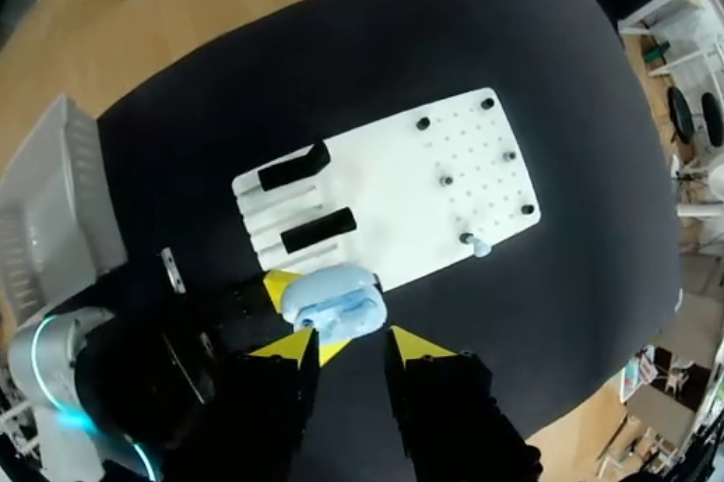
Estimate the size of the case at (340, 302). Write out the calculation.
Physical span ~ 5.0 cm
Endpoints: (286, 321), (380, 289)
Apparent span = sqrt((380 - 286)**2 + (321 - 289)**2) = 99 px
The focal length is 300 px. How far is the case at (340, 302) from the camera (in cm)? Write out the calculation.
Depth = focal length * physical span / apparent span = 300 * 5.0 / 99 = 15.2 cm
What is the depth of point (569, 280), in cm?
30.3
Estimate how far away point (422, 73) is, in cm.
28.5
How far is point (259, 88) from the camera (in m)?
0.28
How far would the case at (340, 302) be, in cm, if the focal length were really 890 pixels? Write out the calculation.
Depth = focal length * physical span / apparent span = 890 * 5.0 / 99 = 44.9 cm
